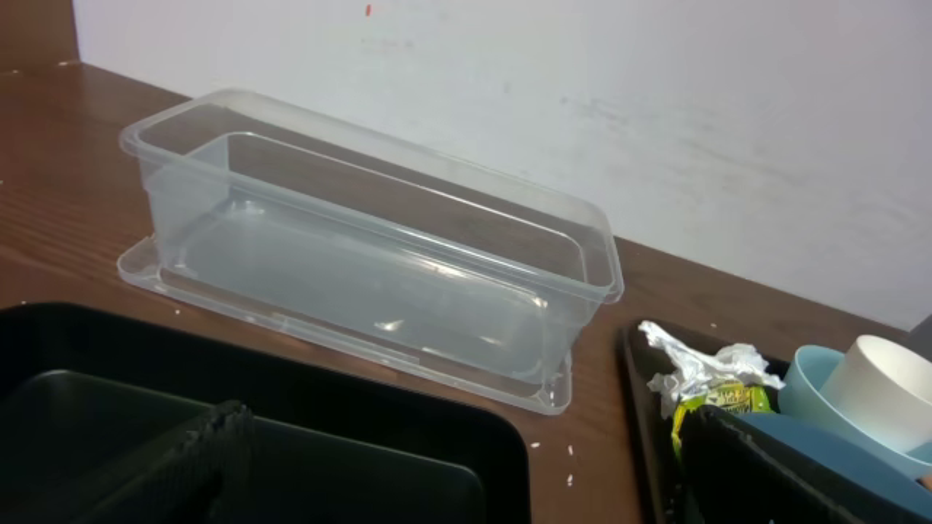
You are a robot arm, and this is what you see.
Right or left: which way to slide the gripper toward the white cup at x=878, y=384?
(a) right (b) left
Answer: a
Need to align with the black tray at x=376, y=453: what's my horizontal and vertical correction?
(a) 5.2 cm to the right / 13.9 cm down (b) 5.2 cm to the left / 13.9 cm up (c) 5.2 cm to the left / 13.9 cm down (d) 5.2 cm to the right / 13.9 cm up
Answer: c
What forward advance puts the fingertips level with the black tray at x=376, y=453?
(a) 18.3 cm (b) 11.9 cm (c) 7.8 cm (d) 5.1 cm
Answer: b
